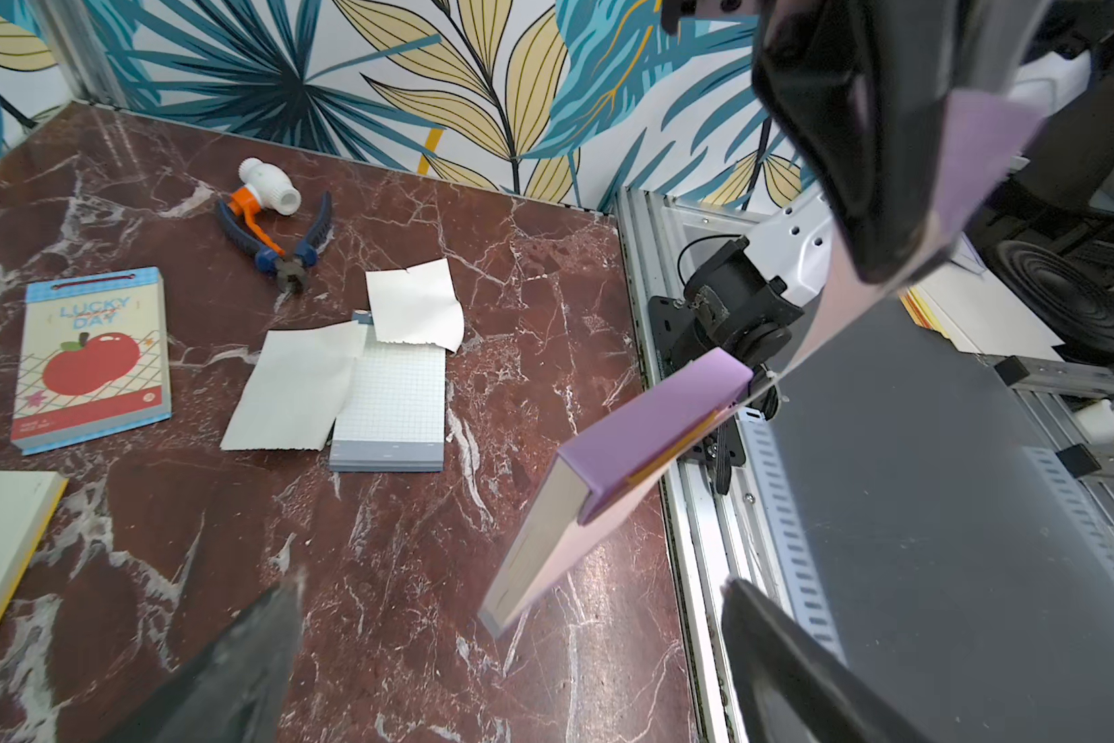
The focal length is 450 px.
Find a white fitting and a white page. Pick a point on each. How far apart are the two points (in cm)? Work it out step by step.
White fitting: at (263, 177), depth ~ 49.3 cm
White page: at (300, 382), depth ~ 39.0 cm
Offset across the image ~ 21.9 cm
Depth offset = 49.3 - 39.0 = 10.3 cm
Straight-line distance = sqrt(offset across the image**2 + depth offset**2) = sqrt(21.9**2 + 10.3**2) = 24.2 cm
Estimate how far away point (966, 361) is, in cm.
61.0
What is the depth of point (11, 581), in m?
0.283
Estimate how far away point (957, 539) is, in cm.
44.8
